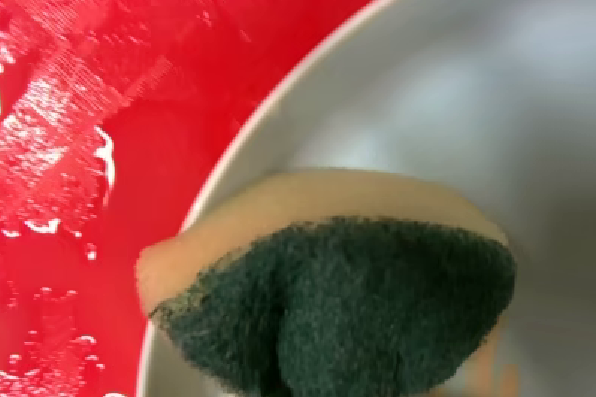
Could you tell me whether the green sponge seen at (333, 318) would fit into a gap 7 cm wide? (yes/no)
yes
